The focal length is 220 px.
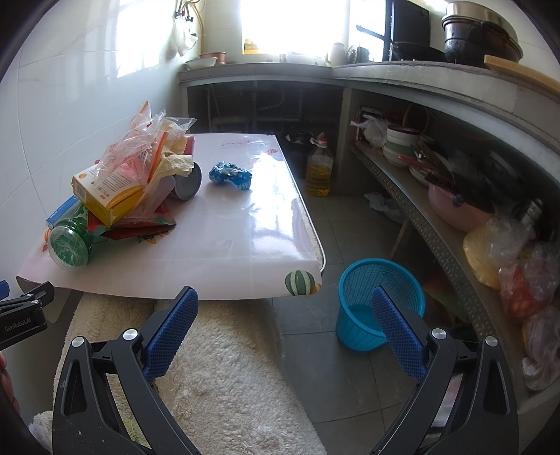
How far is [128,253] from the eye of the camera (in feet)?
0.752

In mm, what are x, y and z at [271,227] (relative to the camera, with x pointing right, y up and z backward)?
(-19, 4, -285)

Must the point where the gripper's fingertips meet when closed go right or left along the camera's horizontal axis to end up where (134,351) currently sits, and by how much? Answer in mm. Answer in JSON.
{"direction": "left", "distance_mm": 56}

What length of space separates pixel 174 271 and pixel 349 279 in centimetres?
49.5

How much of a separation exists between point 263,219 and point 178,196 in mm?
144

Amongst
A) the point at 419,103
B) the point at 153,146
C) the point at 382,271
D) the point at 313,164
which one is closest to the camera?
the point at 153,146

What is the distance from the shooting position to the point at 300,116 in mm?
1439

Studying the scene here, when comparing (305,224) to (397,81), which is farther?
(397,81)

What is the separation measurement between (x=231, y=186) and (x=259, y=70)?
106.6 centimetres

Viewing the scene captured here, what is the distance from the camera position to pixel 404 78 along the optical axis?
404 mm

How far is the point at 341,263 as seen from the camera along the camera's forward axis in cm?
87.9

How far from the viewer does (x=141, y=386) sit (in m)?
0.040

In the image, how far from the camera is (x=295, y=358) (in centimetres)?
57.2

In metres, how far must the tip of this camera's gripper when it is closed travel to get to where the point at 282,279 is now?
0.091

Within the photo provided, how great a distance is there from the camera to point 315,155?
1.181 meters

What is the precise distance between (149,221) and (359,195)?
1.256 meters

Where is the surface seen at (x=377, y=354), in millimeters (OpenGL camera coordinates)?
(295, -398, -565)

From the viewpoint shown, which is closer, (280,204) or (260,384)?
(260,384)

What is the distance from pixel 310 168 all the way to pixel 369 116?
1.534ft

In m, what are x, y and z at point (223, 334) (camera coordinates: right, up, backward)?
(-0.062, -0.103, -0.190)

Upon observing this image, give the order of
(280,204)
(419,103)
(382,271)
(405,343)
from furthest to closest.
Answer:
(382,271) → (419,103) → (280,204) → (405,343)

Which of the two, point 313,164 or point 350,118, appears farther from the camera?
point 313,164

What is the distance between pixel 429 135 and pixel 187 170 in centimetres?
131.7

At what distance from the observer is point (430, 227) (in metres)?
0.503

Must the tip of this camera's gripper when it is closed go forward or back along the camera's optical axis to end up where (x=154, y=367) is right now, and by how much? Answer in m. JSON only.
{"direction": "back", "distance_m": 0.073}

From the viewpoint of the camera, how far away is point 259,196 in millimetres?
347

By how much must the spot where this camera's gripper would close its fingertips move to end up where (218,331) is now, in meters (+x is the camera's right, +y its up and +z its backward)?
(-0.068, -0.064, -0.061)
